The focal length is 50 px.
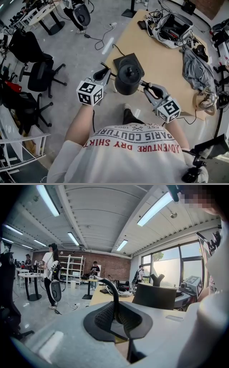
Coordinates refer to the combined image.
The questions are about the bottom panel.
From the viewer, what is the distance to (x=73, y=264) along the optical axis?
3.41 meters

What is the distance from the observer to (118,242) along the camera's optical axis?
288.1 centimetres

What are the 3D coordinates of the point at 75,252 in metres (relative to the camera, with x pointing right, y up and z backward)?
(-3.031, 1.794, -3.459)

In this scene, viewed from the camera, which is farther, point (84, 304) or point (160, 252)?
point (160, 252)

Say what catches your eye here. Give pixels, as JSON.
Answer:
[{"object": "thin black cord", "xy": [113, 292]}]

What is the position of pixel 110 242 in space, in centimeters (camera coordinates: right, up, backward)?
(-29.0, 200.7, -295.9)

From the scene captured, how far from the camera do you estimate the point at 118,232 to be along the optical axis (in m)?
2.02

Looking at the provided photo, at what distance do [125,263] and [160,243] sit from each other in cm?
300.9

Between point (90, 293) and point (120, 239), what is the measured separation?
10.134ft

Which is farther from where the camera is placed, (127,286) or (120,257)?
(120,257)

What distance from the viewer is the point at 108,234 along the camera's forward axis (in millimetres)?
2193

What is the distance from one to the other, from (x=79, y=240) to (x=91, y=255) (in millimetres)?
1399

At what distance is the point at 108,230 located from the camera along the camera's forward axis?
1942 millimetres

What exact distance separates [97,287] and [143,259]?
12.975 feet

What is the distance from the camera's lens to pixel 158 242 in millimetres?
1938

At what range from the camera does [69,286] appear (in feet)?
8.29

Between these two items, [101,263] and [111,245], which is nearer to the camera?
[111,245]

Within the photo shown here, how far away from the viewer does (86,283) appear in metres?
3.65
